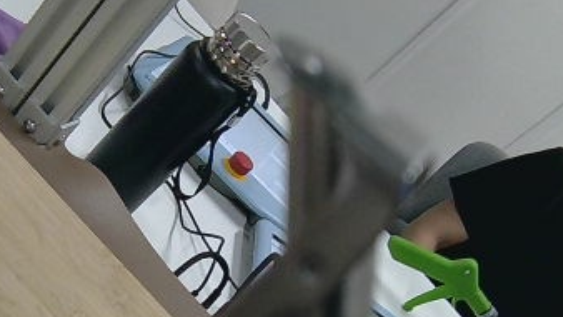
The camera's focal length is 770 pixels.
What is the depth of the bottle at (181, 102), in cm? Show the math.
True size: about 7.0 cm
Edges: (159, 77), (212, 137)
Apparent size = sqrt((212 - 159)^2 + (137 - 77)^2) = 80 px
Distance from the camera = focal length * true size / apparent size = 770 * 7.0 / 80 = 67.4 cm
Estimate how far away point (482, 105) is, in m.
2.28
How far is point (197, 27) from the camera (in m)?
1.18
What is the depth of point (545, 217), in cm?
142.7
